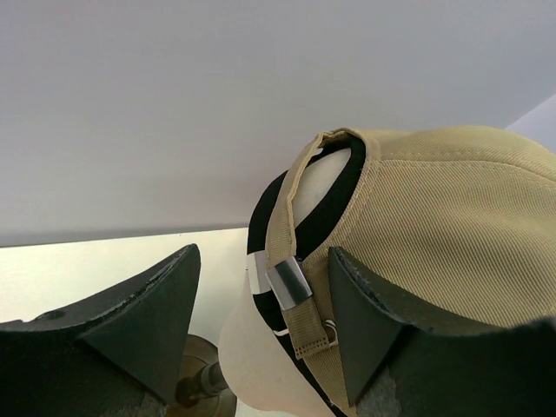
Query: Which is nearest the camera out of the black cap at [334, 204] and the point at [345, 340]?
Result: the point at [345, 340]
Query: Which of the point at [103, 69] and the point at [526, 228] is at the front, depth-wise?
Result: the point at [526, 228]
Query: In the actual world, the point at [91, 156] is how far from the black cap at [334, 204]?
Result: 31.6cm
